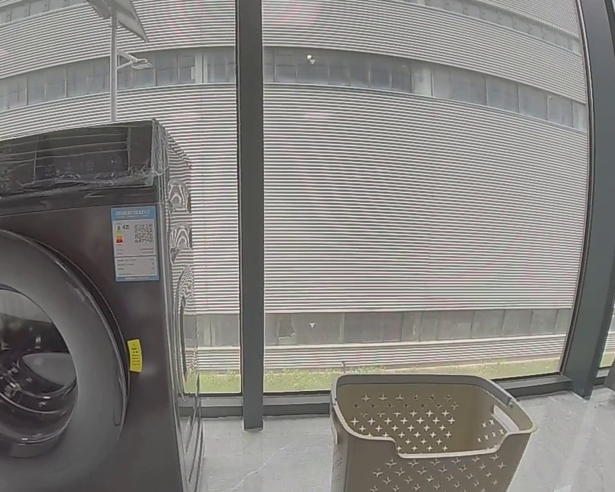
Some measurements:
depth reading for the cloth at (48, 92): not in this picture
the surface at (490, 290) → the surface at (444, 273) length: 0.227 m
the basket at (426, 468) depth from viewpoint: 0.529 m
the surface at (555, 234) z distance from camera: 1.386 m
